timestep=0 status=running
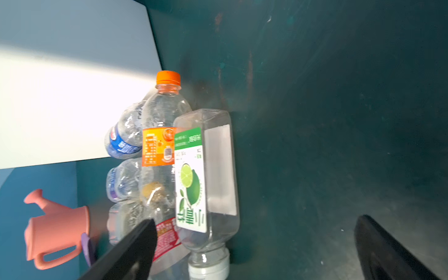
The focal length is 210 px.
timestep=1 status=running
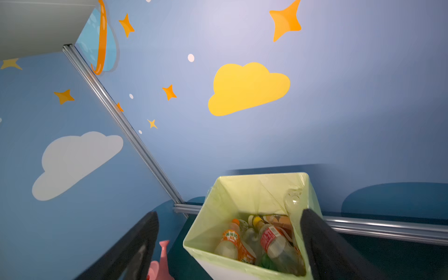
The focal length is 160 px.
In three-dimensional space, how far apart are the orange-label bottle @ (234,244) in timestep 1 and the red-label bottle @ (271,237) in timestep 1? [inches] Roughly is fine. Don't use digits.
four inches
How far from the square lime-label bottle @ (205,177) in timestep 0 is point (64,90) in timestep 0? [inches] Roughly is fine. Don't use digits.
nine inches
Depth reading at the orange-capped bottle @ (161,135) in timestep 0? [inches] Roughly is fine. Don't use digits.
ten inches
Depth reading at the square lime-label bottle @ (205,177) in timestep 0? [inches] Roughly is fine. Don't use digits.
eight inches
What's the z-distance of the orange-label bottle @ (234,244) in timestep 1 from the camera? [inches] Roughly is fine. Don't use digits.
seventeen inches
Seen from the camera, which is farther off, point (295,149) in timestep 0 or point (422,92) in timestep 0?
point (295,149) in timestep 0
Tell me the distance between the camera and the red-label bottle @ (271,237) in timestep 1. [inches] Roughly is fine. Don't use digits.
sixteen inches
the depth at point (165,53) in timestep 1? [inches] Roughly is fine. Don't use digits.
eighteen inches
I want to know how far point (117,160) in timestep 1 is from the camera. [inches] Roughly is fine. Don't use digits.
twenty-eight inches
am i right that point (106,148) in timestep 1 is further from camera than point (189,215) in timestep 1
no
